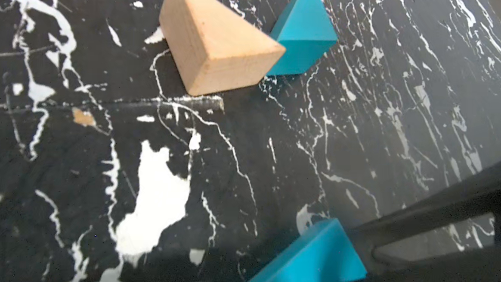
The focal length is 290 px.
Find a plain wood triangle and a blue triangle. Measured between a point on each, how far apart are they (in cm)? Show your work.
Plain wood triangle: at (232, 38), depth: about 11.8 cm
Blue triangle: at (304, 31), depth: about 13.9 cm
Gap in the image plane: about 3.6 cm
Depth gap = 13.9 - 11.8 = 2.1 cm
Total distance = sqrt(gap in the image plane^2 + depth gap^2) = sqrt(3.6^2 + 2.1^2) = 4.2 cm
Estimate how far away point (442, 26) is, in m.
0.285
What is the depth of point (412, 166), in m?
0.187
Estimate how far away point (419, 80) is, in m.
0.227
